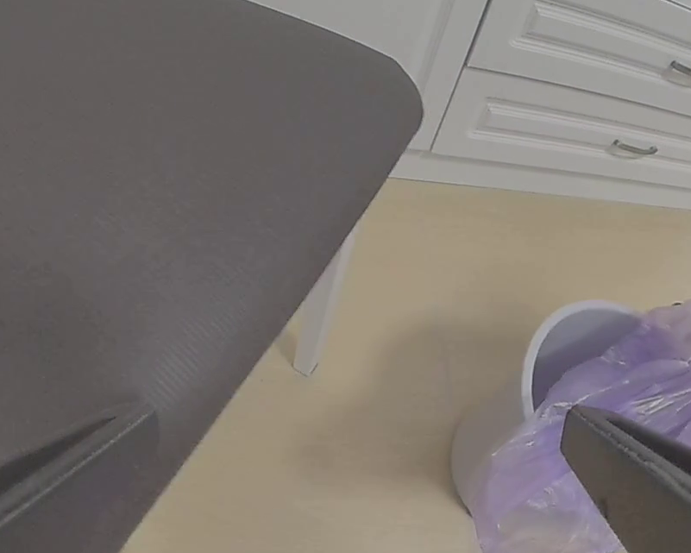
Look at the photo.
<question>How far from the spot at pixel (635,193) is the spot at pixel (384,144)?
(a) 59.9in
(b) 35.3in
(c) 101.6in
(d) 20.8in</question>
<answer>b</answer>
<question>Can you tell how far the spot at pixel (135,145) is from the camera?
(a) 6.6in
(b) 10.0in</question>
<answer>a</answer>
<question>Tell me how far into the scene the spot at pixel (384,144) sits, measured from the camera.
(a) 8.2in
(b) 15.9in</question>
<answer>a</answer>
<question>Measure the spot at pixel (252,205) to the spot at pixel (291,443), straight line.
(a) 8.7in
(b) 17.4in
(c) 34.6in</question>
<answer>b</answer>
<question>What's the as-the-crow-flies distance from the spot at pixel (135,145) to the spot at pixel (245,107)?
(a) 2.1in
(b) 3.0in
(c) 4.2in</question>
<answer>a</answer>
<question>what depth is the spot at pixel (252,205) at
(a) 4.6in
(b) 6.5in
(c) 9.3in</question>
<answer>b</answer>
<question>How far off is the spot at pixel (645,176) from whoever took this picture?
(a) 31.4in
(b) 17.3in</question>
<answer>a</answer>
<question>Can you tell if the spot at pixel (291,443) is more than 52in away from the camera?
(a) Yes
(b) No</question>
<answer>b</answer>
